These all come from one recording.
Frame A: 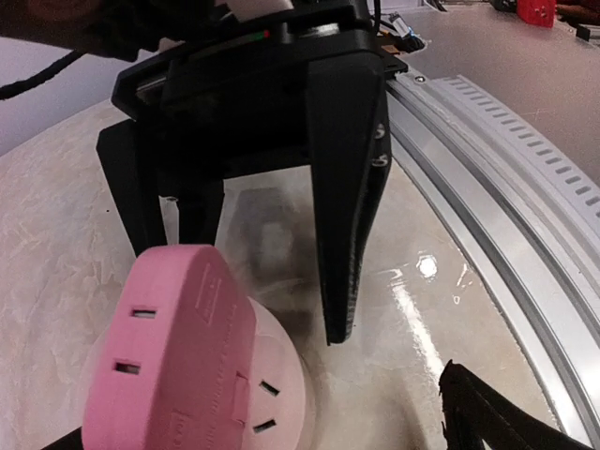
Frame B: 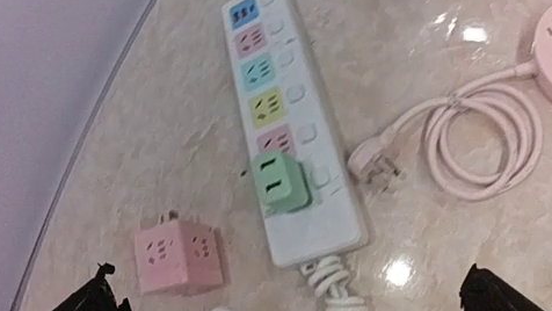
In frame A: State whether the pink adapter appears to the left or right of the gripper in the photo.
Left
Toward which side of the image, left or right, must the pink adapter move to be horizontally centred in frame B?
Right
